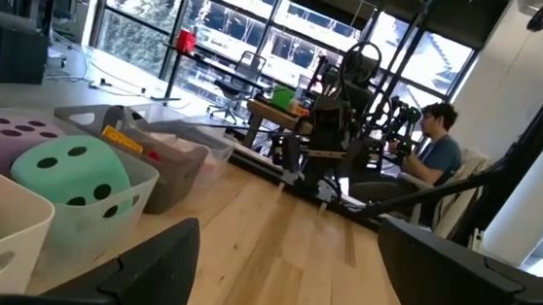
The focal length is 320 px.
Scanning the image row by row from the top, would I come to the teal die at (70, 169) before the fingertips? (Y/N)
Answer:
Y
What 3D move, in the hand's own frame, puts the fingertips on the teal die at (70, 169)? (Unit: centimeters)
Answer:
left: 19, down: 3, forward: 17
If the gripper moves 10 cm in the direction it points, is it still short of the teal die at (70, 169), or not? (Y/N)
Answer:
Y
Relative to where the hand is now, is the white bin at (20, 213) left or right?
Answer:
left
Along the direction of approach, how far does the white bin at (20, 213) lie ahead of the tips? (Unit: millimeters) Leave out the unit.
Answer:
126
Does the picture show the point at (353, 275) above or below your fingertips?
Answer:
below
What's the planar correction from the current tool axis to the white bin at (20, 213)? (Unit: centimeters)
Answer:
left: 21, down: 6
